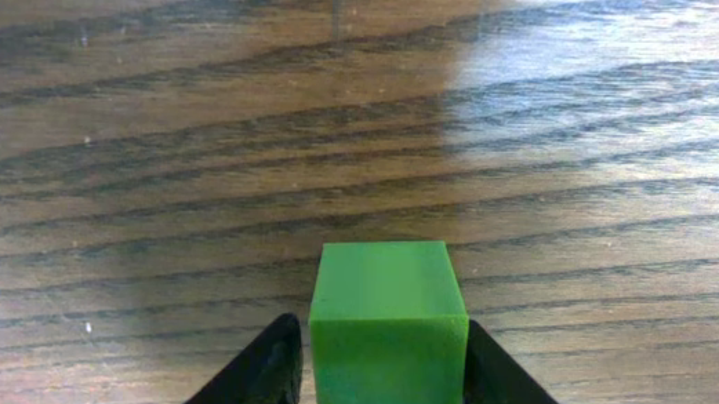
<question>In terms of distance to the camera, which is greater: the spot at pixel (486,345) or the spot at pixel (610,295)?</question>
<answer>the spot at pixel (610,295)</answer>
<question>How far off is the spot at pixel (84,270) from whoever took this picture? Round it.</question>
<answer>4 in</answer>
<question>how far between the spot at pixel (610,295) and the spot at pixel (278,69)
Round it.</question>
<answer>3 in</answer>
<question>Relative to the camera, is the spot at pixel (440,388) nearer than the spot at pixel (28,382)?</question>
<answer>yes</answer>
